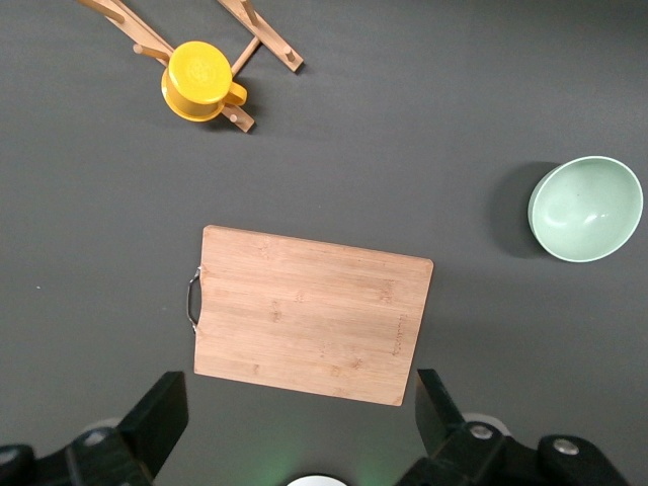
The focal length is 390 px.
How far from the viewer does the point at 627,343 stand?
58.4 cm

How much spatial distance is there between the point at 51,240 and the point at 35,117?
0.576 feet

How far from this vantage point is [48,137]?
548mm

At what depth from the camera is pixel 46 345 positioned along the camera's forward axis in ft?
2.058

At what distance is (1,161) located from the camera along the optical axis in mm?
559

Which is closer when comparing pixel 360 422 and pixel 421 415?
pixel 421 415

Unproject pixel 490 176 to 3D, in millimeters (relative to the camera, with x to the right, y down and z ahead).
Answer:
(224, -97, 536)

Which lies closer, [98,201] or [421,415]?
[421,415]

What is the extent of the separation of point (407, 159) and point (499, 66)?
6.45 inches

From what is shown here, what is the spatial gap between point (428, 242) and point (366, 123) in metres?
0.188

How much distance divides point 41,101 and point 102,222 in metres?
0.180

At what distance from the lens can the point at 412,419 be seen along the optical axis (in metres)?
0.630

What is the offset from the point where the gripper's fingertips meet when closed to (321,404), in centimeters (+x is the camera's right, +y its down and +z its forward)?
(0.1, 19.1, 46.5)

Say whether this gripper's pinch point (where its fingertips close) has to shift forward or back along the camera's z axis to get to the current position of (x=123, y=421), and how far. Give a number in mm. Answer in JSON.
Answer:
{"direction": "back", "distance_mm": 47}

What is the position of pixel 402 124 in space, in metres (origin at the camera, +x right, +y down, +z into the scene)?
(0.101, -0.165, 0.525)

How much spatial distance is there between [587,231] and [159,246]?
60.4 cm

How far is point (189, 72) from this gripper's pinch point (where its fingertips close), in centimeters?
38.2

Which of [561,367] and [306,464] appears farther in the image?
[306,464]

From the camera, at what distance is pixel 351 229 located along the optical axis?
0.561 m

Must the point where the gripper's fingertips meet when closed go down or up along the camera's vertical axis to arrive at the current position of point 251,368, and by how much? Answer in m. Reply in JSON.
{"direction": "down", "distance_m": 0.125}

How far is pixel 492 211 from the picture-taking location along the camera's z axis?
54.7 centimetres

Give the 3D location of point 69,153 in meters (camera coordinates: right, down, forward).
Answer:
(-0.366, -0.133, 0.552)

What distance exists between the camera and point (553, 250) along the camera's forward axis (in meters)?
0.512

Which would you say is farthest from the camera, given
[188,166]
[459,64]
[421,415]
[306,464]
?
[306,464]

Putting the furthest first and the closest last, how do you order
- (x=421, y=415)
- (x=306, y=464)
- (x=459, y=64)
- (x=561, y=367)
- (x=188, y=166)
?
(x=306, y=464) → (x=561, y=367) → (x=188, y=166) → (x=459, y=64) → (x=421, y=415)

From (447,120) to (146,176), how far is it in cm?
42.4

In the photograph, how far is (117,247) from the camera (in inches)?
22.94
